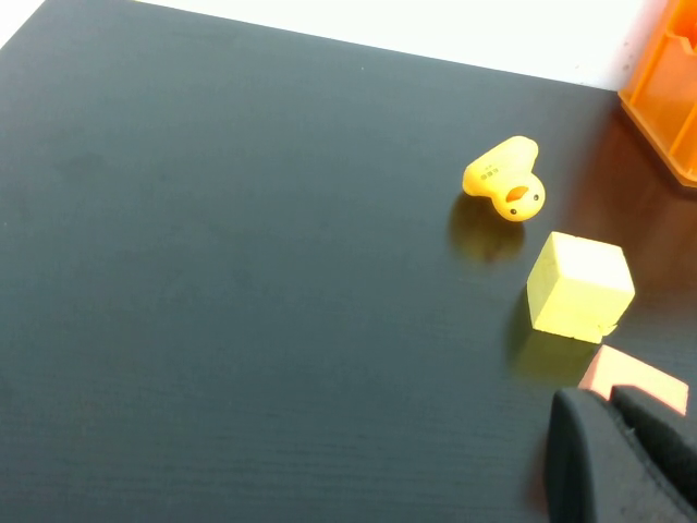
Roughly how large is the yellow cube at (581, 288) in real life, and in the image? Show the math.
Real size ≈ 5.4 cm
Edges: (528, 276), (630, 300)
Size in the image = √((630 − 528)² + (300 − 276)²) = 105 px
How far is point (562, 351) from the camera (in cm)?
32.1
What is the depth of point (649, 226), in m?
0.429
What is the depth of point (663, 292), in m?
0.375
